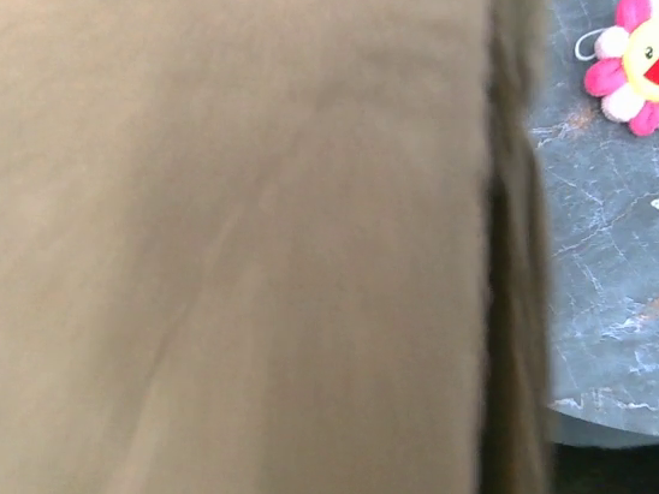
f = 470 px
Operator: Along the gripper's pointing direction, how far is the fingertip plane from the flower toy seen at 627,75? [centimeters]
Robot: Approx. 13.4 cm.
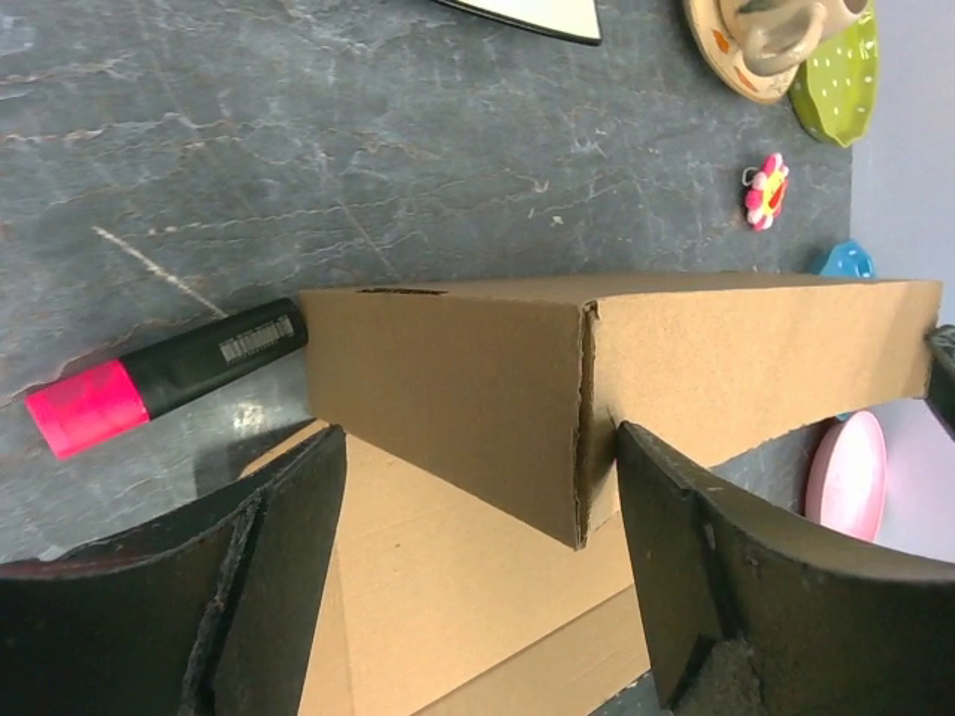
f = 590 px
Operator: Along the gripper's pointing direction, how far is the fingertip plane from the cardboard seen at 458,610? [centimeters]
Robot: Approx. 2.5 cm.
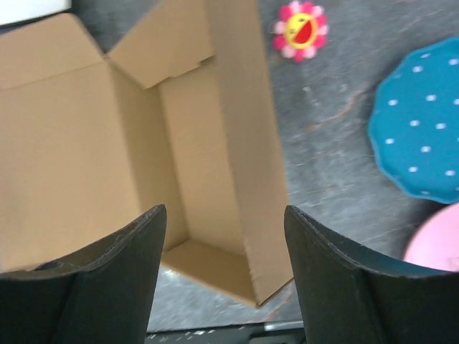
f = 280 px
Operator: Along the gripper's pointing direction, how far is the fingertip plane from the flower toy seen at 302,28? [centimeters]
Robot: Approx. 26.7 cm.
